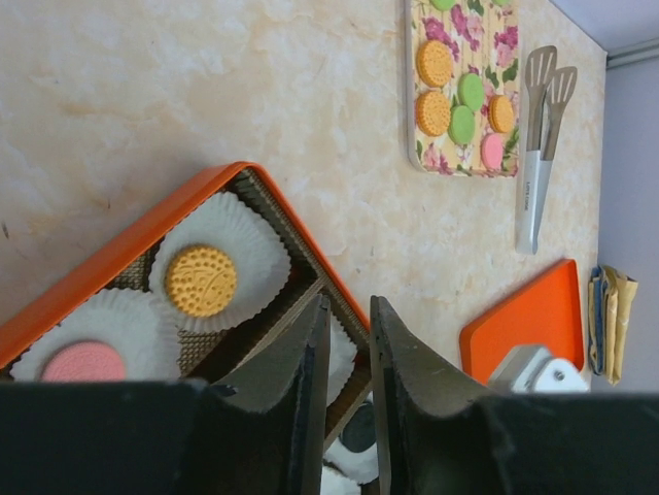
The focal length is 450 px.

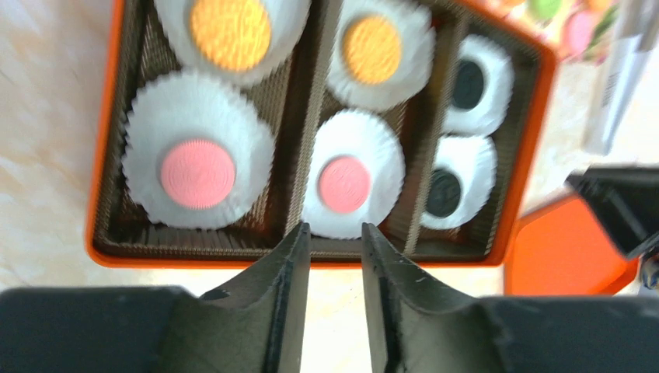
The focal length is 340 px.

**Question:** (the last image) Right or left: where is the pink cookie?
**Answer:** left

